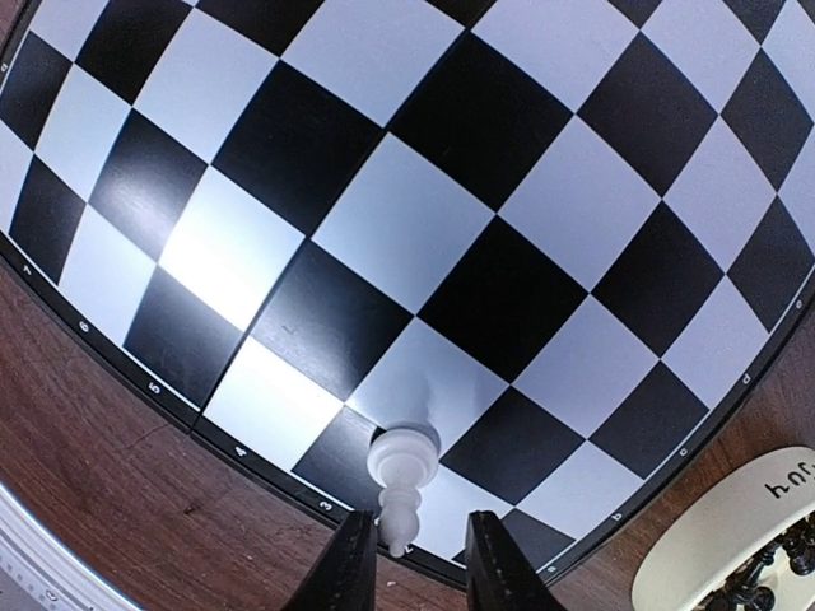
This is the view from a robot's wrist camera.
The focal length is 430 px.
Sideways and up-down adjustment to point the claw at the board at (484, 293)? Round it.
Move the gripper 1 inch to the right and 2 inches up.
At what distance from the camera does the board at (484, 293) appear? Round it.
The board at (484, 293) sits about 4 inches away.
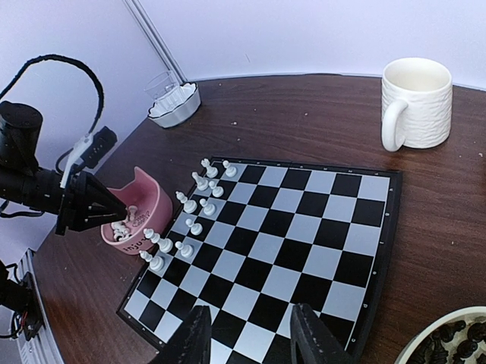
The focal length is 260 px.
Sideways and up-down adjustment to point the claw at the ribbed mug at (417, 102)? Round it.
Move the gripper 7 inches to the right and 3 inches up.
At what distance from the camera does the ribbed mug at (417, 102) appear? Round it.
The ribbed mug at (417, 102) sits about 9 inches away.
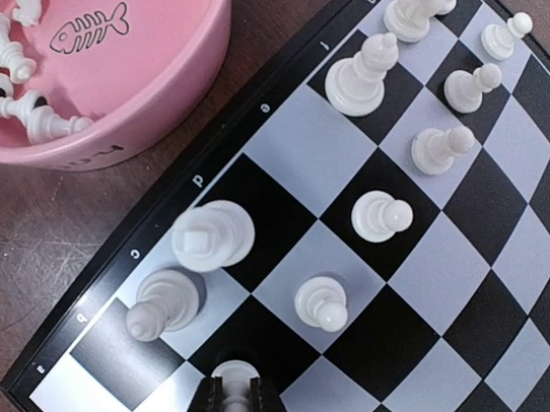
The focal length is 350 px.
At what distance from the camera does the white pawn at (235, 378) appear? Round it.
The white pawn at (235, 378) sits about 4 inches away.
